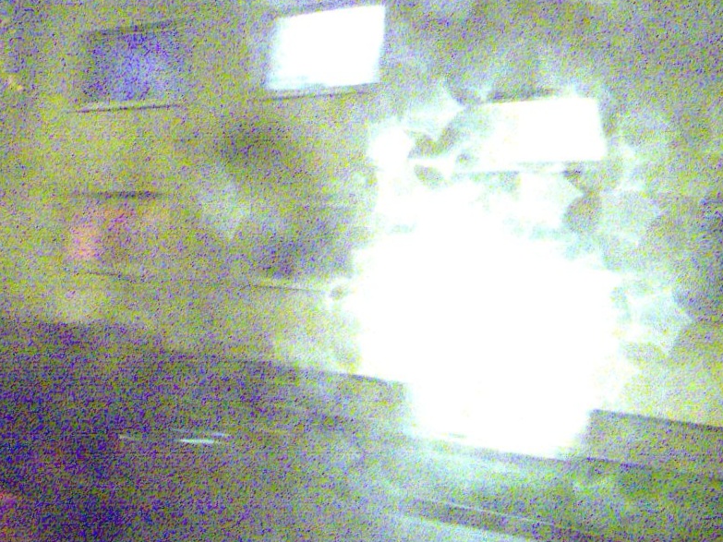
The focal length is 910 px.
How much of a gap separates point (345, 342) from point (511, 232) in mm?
3261

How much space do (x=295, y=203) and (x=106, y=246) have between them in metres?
2.92

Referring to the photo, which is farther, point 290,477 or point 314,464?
point 314,464

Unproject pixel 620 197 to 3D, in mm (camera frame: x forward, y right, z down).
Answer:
(11487, 3092, -835)

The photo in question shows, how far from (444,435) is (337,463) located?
9.93 ft

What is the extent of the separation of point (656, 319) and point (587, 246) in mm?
1167

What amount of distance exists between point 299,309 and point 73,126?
234 inches

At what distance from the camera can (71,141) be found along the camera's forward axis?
1631 centimetres

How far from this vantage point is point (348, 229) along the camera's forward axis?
13.2 meters

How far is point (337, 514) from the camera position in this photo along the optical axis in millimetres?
7120

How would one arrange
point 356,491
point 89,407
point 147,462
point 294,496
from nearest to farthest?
point 147,462, point 89,407, point 294,496, point 356,491

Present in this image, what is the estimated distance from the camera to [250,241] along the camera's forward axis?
1404 cm

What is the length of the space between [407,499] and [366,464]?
1.75 m

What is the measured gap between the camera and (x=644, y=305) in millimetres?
11199

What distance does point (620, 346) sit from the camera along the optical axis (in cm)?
1124

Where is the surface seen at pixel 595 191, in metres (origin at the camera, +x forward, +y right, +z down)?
(11.61, 2.83, -0.91)

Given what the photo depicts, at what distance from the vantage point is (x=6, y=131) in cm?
1629

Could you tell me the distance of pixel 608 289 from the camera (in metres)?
11.4

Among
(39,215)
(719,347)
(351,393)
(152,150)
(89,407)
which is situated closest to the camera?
(89,407)

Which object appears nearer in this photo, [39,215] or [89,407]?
[89,407]

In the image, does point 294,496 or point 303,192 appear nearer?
point 294,496

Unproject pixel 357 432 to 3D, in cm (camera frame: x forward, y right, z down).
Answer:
(1247, -5, 214)

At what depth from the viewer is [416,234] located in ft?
37.7
